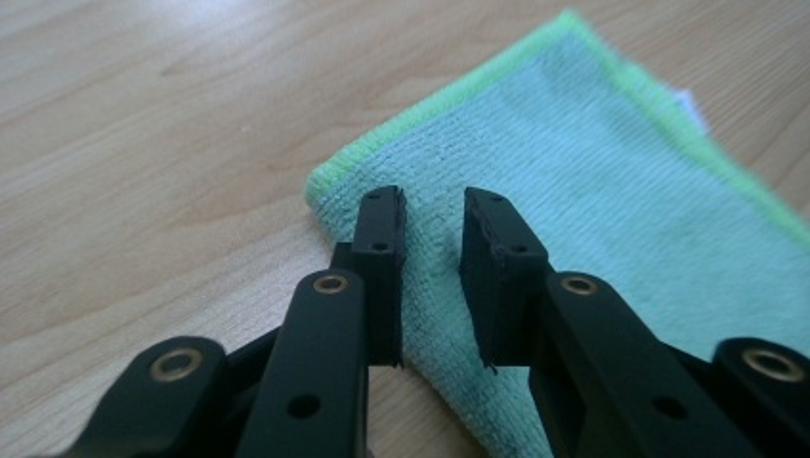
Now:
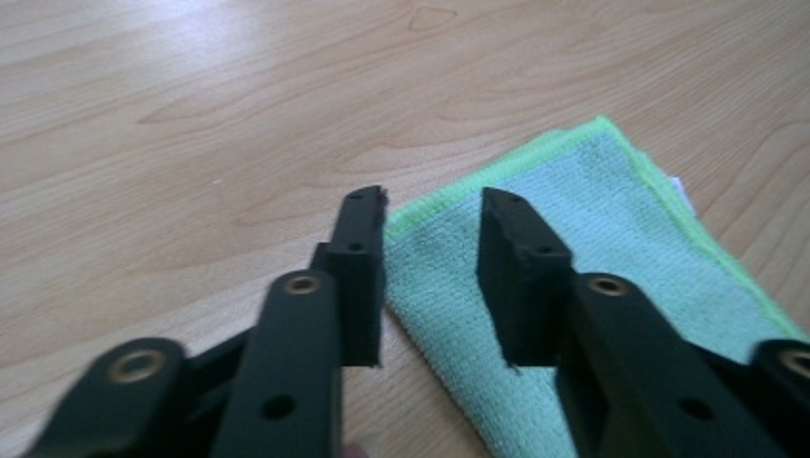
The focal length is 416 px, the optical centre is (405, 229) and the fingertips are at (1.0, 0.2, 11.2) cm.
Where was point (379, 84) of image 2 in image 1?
[406, 10]
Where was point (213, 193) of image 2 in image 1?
[242, 141]
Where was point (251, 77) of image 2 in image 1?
[268, 17]
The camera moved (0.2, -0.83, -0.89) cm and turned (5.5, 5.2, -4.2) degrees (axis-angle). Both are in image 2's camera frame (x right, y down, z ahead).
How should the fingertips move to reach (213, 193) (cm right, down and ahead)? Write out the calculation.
Match in image 1: (242, 141)
Lens distortion: small
Corrected for the turn = (242, 141) rotated by (-5.5, -5.2, 4.2) degrees = (206, 166)
Disparity in y = 166 − 193 = -27 px
Pixels from centre = 166 − 229 = -63 px
Depth = (focal length × move down − pixels from centre × move ahead) ÷ disparity = (416 × (-0.83) − (-63) × (-0.89)) ÷ (-27) = (-345.28 − 56.07) ÷ (-27) = -401.35 ÷ (-27) = 14.9 cm
Right of the camera = (x − centre x) × depth ÷ focal length = (213 − 405) × 14.9 ÷ 416 = -6.9 cm
Down from the camera = (y − centre y) × depth ÷ focal length = (193 − 229) × 14.9 ÷ 416 = -1.3 cm
Offset = (right, down, depth) − fingertips = (-6.9, -1.3, 14.9) − (1.0, 0.2, 11.2) = (-7.9, -1.5, 3.7) cm
Between the fingers? no
